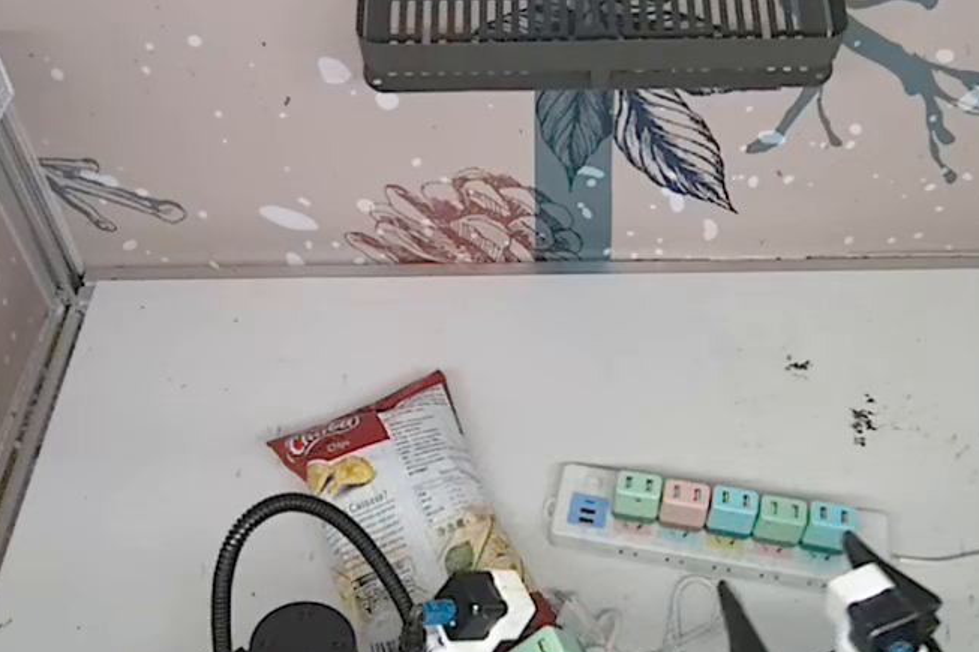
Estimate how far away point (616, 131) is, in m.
1.155
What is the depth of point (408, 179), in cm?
119.4
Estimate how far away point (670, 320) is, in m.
1.210
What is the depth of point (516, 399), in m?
1.107
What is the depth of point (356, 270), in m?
1.270
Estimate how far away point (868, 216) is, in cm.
122.4
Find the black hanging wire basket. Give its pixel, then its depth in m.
(443, 9), 0.956 m
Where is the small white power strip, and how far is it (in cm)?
(673, 364), 113.3 cm
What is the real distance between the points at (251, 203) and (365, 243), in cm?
13.4
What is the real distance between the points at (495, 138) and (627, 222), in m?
0.189
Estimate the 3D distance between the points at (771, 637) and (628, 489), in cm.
17.7
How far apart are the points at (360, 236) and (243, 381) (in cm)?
22.1
